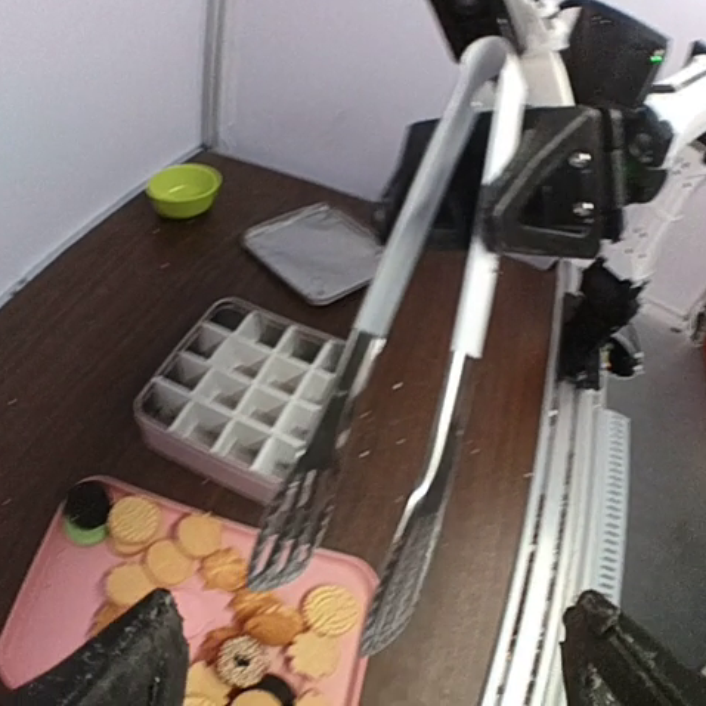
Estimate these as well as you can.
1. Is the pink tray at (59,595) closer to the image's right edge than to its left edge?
no
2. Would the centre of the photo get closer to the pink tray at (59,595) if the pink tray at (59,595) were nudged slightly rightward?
yes
